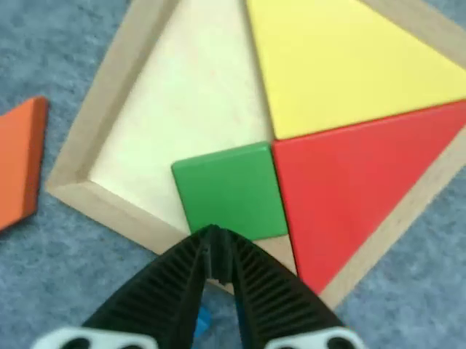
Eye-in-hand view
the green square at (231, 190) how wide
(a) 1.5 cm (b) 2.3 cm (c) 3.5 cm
(c)
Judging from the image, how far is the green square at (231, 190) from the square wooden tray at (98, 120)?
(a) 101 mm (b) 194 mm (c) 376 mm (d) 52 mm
(d)
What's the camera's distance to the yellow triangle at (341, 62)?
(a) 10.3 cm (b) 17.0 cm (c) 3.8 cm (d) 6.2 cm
(a)
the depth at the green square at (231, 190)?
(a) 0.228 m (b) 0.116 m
(b)
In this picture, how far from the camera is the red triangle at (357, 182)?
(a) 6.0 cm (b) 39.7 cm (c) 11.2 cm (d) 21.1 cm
(c)
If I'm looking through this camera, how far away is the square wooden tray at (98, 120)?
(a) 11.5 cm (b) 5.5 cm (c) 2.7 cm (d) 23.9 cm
(a)
